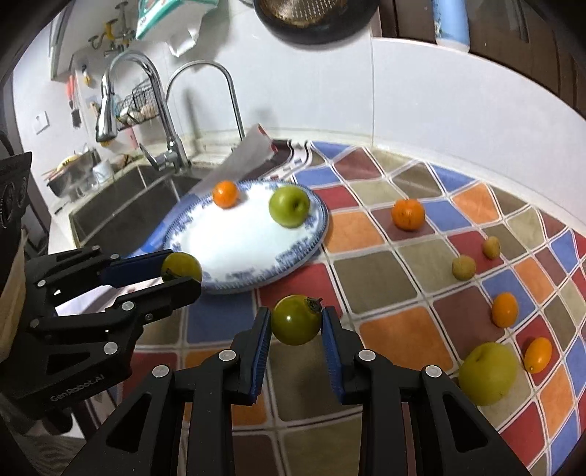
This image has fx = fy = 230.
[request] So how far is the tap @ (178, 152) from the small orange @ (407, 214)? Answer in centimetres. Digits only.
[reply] 57.6
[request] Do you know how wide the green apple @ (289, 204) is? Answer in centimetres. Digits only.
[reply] 4.8
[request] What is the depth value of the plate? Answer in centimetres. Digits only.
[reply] 25.5
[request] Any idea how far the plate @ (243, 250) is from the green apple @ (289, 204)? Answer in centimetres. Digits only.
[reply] 7.5
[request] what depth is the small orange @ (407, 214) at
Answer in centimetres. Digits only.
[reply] 23.6
